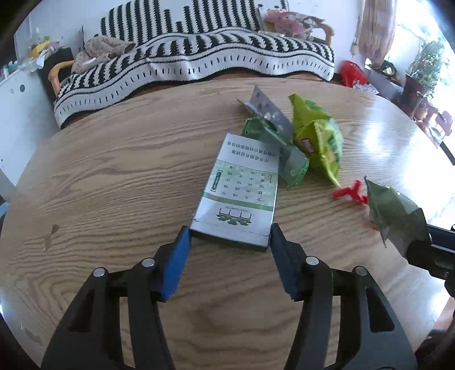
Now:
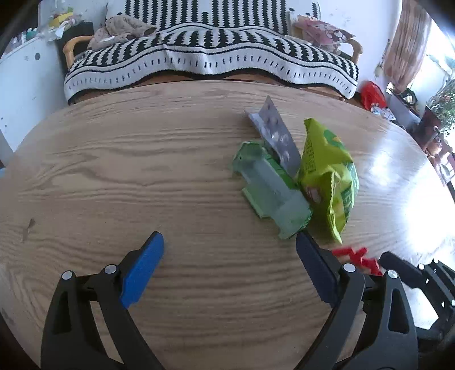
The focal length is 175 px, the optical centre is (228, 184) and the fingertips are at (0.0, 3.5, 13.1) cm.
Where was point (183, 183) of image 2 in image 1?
[201, 160]
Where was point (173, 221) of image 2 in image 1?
[198, 189]
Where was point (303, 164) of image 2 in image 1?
[294, 128]
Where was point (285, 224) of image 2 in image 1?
[289, 173]
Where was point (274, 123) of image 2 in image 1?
[264, 106]
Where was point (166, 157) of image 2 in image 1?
[181, 145]
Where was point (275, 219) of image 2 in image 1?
[281, 174]
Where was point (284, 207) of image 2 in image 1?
[286, 162]
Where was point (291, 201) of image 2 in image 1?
[291, 156]
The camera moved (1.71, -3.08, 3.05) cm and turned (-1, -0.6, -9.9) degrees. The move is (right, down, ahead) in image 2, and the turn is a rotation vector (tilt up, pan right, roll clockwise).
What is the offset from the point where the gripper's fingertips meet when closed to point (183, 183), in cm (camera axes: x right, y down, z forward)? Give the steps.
Match in image 1: (201, 160)
Lens distortion: small
Corrected for the turn = (201, 160) rotated by (1, 0.6, 9.9) degrees = (208, 153)
Shift in y = 153 - 183 = -30 px
Pixels from centre = 153 - 184 = -31 px
Depth = (focal length · move down - pixels from centre · move ahead) / shift = (175 · (-3.08) - (-31) · 3.05) / (-30) = (-539 - (-94.55)) / (-30) = -444.45 / (-30) = 14.8 cm
Right of the camera = (x - centre x) · depth / focal length = (183 - 228) · 14.8 / 175 = -3.8 cm
Down from the camera = (y - centre y) · depth / focal length = (183 - 184) · 14.8 / 175 = -0.1 cm
From the fingertips = (right, down, depth) - fingertips = (-3.8, -0.1, 14.8) - (0.0, 3.5, 13.1) = (-3.8, -3.6, 1.7) cm
Would the fingertips close on that exact spot? no
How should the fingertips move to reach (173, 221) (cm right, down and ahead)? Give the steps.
Match in image 1: (198, 189)
Lens distortion: small
Corrected for the turn = (198, 189) rotated by (1, 0.6, 9.9) degrees = (200, 181)
Shift in y = 181 - 221 = -40 px
Pixels from centre = 181 - 184 = -3 px
Depth = (focal length · move down - pixels from centre · move ahead) / shift = (175 · (-3.08) - (-3) · 3.05) / (-40) = (-539 - (-9.15)) / (-40) = -529.85 / (-40) = 13.2 cm
Right of the camera ≈ -4.3 cm
Down from the camera ≈ 2.9 cm
From the fingertips = (right, down, depth) - fingertips = (-4.3, 2.9, 13.2) - (0.0, 3.5, 13.1) = (-4.3, -0.6, 0.1) cm
Would the fingertips close on that exact spot? maybe
